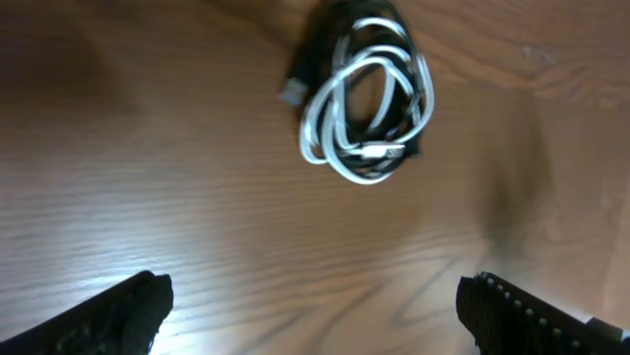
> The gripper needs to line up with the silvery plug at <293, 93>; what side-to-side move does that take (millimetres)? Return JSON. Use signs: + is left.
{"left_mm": 14}
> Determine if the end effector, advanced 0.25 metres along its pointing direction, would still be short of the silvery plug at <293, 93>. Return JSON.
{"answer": false}
